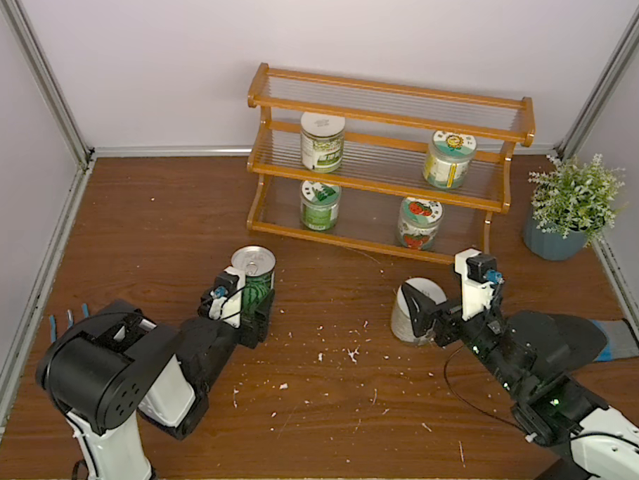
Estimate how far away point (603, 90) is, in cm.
109.1
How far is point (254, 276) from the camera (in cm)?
85.3
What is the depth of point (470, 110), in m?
0.903
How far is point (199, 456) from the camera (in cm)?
81.7
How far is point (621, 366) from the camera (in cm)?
91.2
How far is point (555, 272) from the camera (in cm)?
102.4
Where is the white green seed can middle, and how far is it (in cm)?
(322, 134), 91.9 cm
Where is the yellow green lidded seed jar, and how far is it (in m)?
(450, 158), 0.906 m
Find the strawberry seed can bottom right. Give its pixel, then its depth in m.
(417, 229), 0.985 m
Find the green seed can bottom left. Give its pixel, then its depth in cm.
(320, 202), 101.2 cm
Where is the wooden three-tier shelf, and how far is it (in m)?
(390, 169), 0.990 m
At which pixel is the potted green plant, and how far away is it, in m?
(572, 205), 0.900 m
